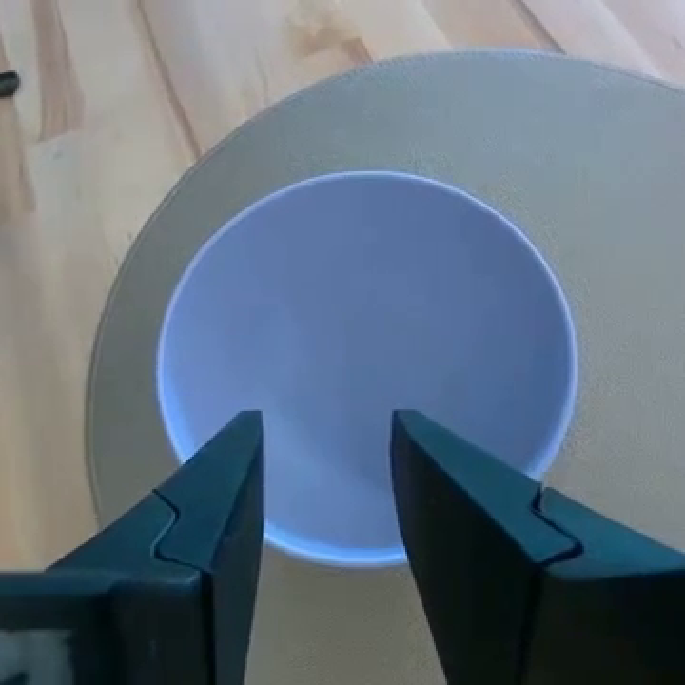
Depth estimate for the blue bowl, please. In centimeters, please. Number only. 28.4
